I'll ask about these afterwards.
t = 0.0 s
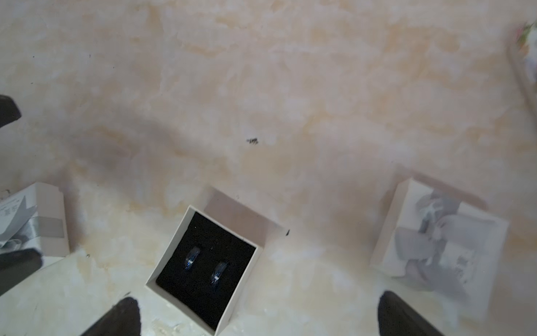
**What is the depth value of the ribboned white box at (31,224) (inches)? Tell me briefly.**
About 8.8 inches.

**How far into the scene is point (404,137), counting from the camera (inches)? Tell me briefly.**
Roughly 9.9 inches from the viewpoint.

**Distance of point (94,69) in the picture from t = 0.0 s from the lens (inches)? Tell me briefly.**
Point (94,69) in the picture from t = 0.0 s sits about 12.8 inches away.

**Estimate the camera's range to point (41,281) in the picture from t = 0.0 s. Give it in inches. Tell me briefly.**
Depth: 9.6 inches.

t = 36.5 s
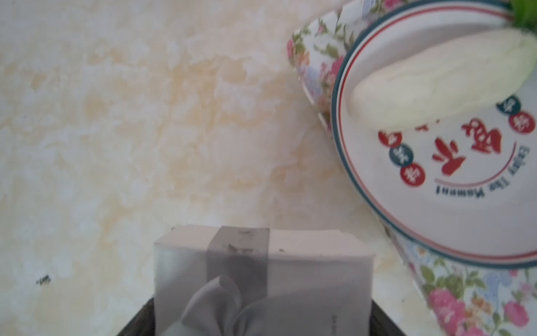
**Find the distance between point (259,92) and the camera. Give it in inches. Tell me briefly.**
About 9.1 inches.

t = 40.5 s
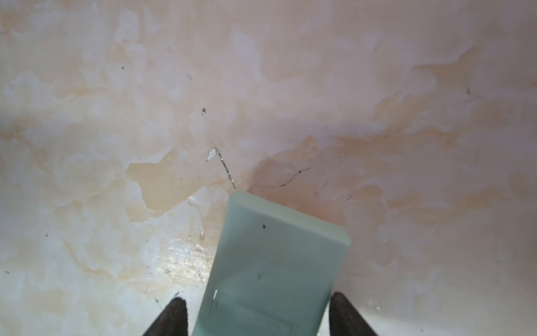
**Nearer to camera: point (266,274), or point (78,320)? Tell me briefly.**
Should be point (266,274).

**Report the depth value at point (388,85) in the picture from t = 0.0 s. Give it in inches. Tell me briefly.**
Around 10.7 inches.

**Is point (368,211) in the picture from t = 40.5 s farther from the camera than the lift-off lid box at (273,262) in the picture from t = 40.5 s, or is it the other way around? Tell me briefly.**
Point (368,211) in the picture from t = 40.5 s is farther.

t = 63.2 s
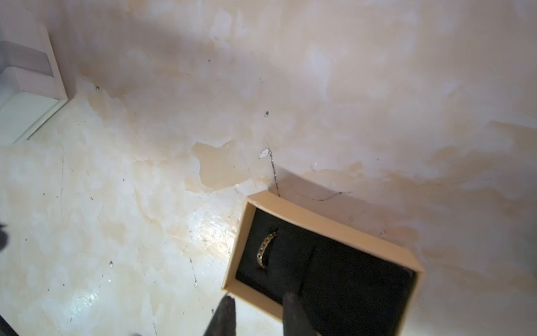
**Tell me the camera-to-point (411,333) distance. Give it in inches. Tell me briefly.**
Somewhere near 4.8 inches.

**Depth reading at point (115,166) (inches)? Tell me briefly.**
Roughly 7.0 inches.

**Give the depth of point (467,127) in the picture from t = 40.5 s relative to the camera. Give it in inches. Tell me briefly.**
Its depth is about 4.6 inches.

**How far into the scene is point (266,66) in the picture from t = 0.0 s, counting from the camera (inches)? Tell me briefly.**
It's 11.7 inches away.

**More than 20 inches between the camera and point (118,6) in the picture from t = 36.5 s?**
No.

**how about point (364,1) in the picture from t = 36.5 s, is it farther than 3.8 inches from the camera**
Yes.

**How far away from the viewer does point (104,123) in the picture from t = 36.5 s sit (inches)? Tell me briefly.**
Somewhere near 9.0 inches.

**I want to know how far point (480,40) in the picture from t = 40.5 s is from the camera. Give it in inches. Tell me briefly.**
Around 4.5 inches.

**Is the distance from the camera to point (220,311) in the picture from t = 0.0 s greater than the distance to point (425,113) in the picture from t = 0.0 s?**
No.

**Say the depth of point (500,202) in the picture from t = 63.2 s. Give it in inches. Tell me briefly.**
4.3 inches, roughly.

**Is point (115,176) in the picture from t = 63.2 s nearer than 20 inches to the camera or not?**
Yes.

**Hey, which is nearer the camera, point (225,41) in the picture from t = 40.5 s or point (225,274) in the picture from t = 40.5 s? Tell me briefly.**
It looks like point (225,274) in the picture from t = 40.5 s is nearer.

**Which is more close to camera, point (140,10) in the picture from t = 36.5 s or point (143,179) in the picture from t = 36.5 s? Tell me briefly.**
The nearer one is point (143,179) in the picture from t = 36.5 s.

